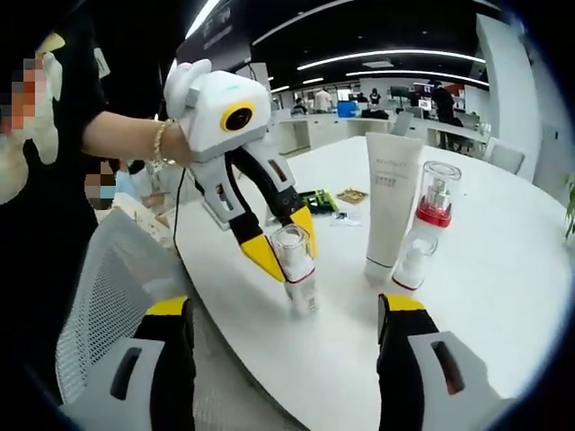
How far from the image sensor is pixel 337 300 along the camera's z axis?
0.730ft

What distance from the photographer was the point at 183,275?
0.318 meters

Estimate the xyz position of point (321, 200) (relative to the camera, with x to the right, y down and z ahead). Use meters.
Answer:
(0.087, -0.036, 0.449)

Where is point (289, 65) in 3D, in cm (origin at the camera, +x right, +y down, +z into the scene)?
(13.7, -425.5, 417.0)

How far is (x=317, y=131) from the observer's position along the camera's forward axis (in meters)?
2.792

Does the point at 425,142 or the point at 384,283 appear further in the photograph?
the point at 425,142

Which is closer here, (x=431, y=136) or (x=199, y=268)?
(x=199, y=268)

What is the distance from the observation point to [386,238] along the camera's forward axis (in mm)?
194

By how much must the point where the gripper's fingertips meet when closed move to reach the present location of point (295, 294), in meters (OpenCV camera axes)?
(-0.002, 0.020, 0.044)

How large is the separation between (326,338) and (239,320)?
114mm

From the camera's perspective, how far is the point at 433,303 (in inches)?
6.79

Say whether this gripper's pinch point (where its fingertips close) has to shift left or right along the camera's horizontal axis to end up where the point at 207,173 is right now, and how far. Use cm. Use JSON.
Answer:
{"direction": "left", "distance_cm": 8.0}

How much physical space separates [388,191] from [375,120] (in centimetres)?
250.0

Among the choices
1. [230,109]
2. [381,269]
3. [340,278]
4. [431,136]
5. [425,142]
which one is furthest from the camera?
[431,136]

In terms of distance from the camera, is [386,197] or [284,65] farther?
[284,65]

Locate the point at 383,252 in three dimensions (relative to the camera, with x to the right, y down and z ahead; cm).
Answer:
(11.8, 4.5, 20.5)

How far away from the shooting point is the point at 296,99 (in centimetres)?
478.8

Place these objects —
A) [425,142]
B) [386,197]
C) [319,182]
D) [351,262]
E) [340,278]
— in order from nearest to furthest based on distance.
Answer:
[386,197] → [340,278] → [351,262] → [319,182] → [425,142]

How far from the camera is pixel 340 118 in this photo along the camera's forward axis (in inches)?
97.65

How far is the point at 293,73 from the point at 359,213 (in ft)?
18.915

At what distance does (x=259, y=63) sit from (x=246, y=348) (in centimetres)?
554.1

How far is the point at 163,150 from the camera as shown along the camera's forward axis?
0.615 ft

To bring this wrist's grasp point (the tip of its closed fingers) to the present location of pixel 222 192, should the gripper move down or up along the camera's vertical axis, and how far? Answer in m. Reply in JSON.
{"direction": "up", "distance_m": 0.076}

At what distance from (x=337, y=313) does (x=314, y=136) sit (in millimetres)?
3062

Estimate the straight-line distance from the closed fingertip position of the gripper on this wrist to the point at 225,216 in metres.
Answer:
0.086

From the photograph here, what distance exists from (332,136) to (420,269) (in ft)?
9.398

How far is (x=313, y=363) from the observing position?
0.513 ft
